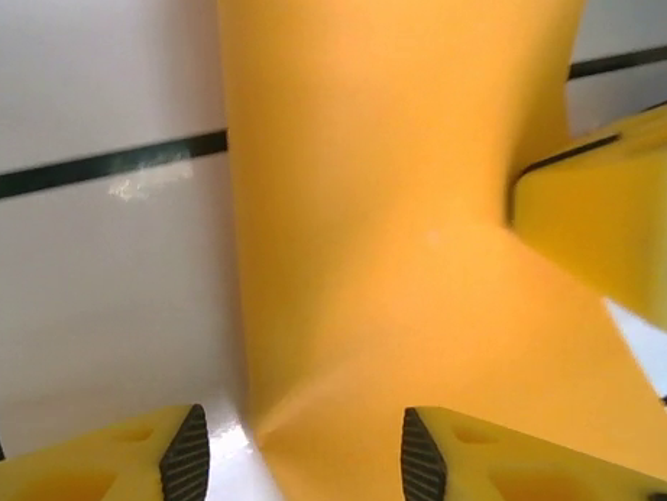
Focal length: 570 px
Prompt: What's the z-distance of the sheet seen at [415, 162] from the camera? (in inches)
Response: about 4.6 in

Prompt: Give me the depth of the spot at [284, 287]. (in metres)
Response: about 0.106 m

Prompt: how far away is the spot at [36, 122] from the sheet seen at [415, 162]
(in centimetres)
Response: about 7.0 cm

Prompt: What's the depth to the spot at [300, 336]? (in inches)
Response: about 4.3 in

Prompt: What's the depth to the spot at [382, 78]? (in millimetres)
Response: about 109 mm

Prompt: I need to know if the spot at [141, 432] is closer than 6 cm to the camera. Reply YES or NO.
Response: NO

